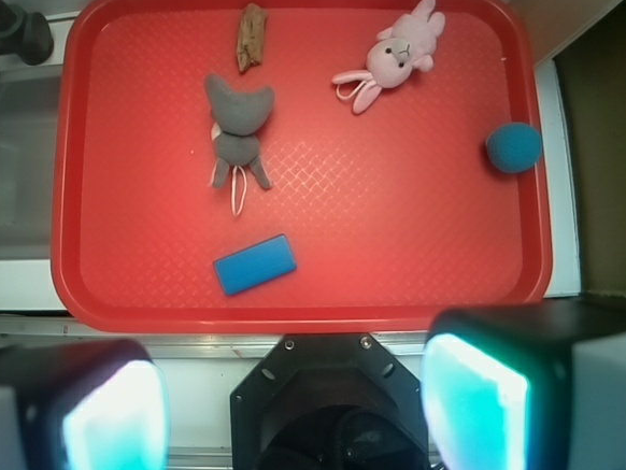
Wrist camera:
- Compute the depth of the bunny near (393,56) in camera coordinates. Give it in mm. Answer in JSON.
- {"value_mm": 297}
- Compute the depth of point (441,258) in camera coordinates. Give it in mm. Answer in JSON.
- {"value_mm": 307}
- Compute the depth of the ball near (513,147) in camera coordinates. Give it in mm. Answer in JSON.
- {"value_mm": 295}
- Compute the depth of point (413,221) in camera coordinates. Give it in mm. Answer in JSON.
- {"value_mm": 309}
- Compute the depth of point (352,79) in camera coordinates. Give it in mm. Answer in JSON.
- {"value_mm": 307}
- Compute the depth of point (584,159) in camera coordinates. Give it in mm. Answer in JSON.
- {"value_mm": 323}
